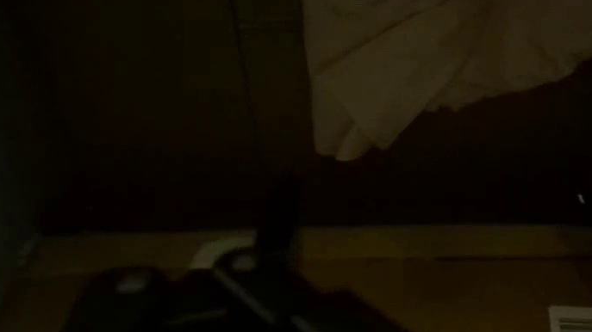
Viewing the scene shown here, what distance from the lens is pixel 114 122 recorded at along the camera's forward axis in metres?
0.562

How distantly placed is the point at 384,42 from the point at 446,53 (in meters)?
0.045

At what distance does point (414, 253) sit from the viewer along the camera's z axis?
1.563 ft

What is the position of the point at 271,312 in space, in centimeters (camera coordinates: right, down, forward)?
(-0.4, 2.3, 10.2)

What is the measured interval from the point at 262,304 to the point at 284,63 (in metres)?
0.412

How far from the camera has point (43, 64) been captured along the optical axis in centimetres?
53.3

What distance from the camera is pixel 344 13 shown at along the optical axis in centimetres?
43.8

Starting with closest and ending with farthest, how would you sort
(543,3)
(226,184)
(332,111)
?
(543,3) → (332,111) → (226,184)

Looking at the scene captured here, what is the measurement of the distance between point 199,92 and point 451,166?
0.223m

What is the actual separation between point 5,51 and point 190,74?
0.135m

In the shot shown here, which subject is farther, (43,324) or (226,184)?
(226,184)

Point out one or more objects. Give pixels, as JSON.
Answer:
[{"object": "white barcode label", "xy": [589, 325]}]

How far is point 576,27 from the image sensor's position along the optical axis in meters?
0.415

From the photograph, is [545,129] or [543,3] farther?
[545,129]

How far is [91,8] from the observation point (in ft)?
1.640

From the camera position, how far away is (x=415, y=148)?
0.534m

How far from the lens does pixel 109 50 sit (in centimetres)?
52.0

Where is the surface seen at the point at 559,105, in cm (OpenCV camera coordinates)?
(21.1, -4.8, 48.9)
